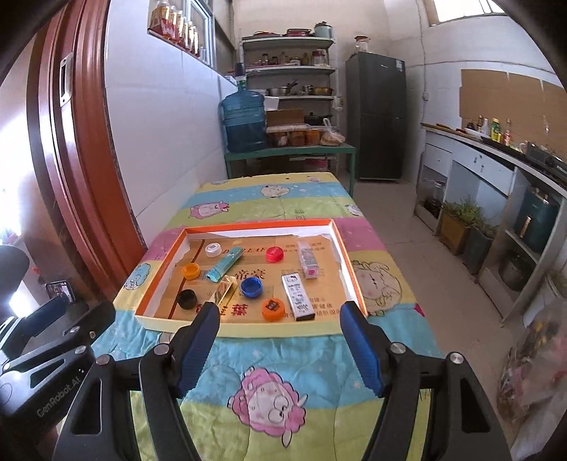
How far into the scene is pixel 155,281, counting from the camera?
Roughly 30 centimetres from the viewpoint.
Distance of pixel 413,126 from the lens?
Maybe 184 centimetres.
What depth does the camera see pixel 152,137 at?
Estimated at 44 centimetres.
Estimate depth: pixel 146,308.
26 centimetres from the camera.
